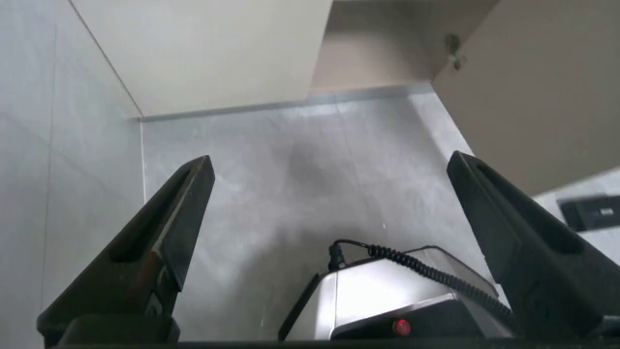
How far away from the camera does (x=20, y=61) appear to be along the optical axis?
35.8 cm

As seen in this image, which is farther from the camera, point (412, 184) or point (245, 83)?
point (412, 184)

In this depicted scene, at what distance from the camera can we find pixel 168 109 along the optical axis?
658 mm

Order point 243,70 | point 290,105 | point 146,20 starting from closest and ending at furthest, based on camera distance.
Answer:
point 146,20, point 243,70, point 290,105

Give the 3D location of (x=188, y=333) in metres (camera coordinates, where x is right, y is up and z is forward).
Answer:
(-0.263, -0.336, 0.684)

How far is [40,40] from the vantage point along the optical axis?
1.282 ft

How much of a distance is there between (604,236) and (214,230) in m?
1.035

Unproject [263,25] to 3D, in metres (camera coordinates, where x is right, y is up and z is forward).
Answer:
(-0.074, 0.243, 0.502)

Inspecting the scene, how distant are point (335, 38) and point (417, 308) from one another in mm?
647

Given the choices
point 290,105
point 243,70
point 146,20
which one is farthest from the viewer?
point 290,105

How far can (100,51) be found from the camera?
470 mm

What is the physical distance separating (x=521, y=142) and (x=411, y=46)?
0.378 m

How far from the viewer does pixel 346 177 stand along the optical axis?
832 millimetres

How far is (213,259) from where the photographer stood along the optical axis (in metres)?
0.736

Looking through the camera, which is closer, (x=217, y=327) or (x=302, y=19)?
(x=302, y=19)

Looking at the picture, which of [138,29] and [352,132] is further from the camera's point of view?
[352,132]

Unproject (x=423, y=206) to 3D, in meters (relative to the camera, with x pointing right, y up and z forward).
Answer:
(0.318, -0.076, 0.877)

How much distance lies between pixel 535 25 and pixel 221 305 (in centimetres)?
83.1

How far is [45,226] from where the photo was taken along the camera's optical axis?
379 mm

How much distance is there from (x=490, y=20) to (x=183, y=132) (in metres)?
0.715

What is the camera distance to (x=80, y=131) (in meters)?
0.478

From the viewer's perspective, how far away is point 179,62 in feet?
1.753

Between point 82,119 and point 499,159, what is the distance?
2.657 feet
